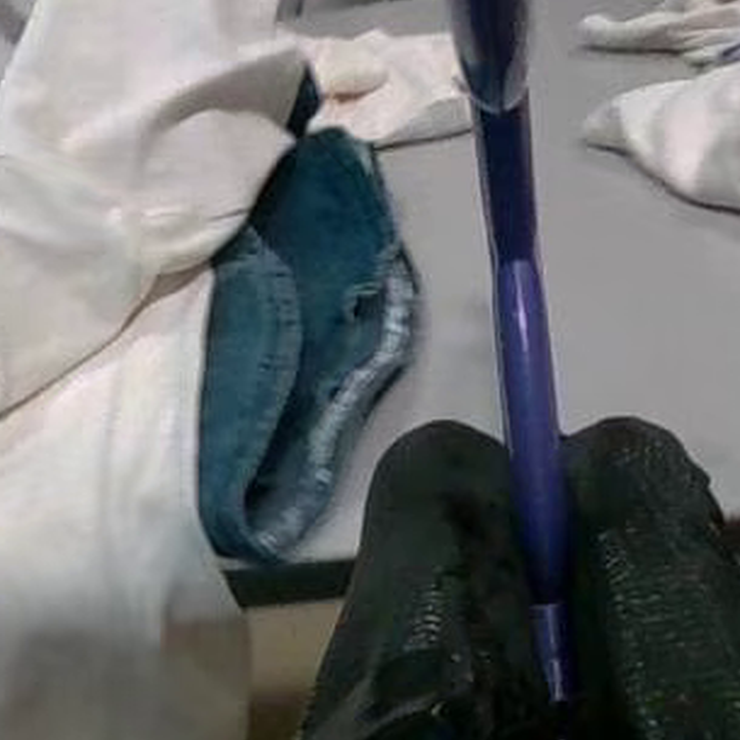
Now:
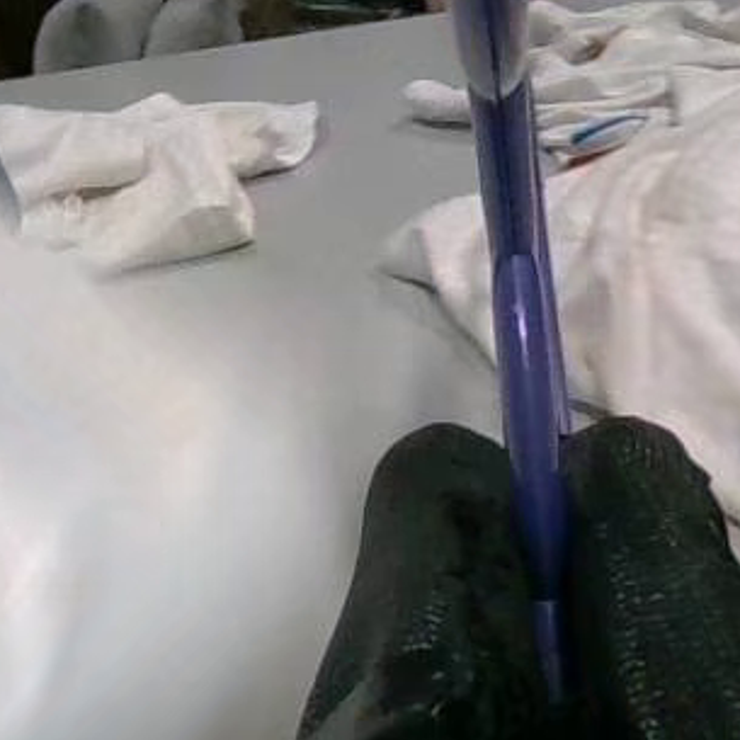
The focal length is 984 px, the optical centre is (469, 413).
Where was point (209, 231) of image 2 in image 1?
[447, 118]
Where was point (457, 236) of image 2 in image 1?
[642, 111]
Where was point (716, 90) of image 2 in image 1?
out of view
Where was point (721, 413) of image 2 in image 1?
out of view
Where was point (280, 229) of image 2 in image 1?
hidden
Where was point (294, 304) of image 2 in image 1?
hidden
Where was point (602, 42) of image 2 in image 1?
out of view
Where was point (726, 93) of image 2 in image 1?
out of view
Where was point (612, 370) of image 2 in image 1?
out of view
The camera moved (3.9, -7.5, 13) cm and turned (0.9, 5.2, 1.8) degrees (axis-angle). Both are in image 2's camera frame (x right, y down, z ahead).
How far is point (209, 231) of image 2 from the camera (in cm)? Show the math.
Match in image 1: (447, 118)
Lens distortion: small
Corrected for the turn = (447, 118) rotated by (-0.9, -5.2, -1.8) degrees = (348, 135)
Shift in x = 348 - 209 = 139 px
Pixels from centre = 348 - 469 = -121 px
Depth = (focal length * move right - pixels from centre * move ahead) / shift = (984 * 3.9 - (-121) * 13) / 139 = (3837.6 - (-1573)) / 139 = 5410.6 / 139 = 38.9 cm
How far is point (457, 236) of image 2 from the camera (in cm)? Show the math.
Match in image 1: (642, 111)
Lens distortion: small
Corrected for the turn = (642, 111) rotated by (-0.9, -5.2, -1.8) degrees = (541, 127)
Shift in y = 127 - 236 = -109 px
Pixels from centre = 127 - 413 = -286 px
Depth = (focal length * move down - pixels from centre * move ahead) / shift = (984 * (-7.5) - (-286) * 13) / (-109) = (-7380 - (-3718)) / (-109) = -3662 / (-109) = 33.6 cm
